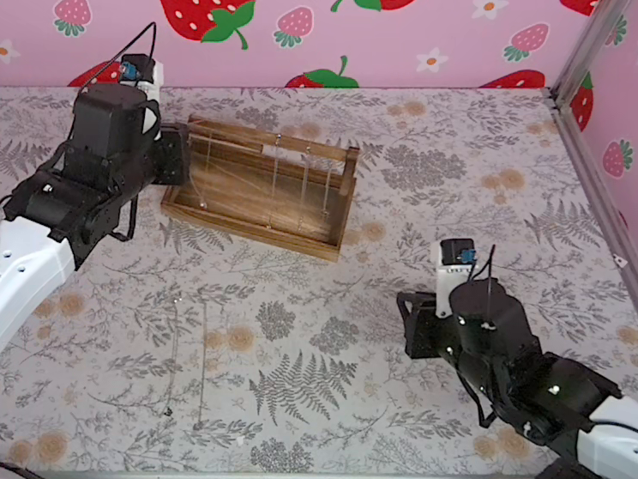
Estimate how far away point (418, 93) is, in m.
1.24
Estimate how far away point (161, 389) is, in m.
0.88
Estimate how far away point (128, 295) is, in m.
0.97
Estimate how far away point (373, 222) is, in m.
1.05
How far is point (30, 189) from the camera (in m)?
0.56
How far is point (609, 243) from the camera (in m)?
1.05
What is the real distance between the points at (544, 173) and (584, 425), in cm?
64.3
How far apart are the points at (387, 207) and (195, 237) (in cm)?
33.1
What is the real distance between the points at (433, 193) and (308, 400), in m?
0.43
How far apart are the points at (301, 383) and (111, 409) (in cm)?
26.6
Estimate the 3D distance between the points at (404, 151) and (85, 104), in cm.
74.3
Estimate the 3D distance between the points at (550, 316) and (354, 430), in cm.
35.6
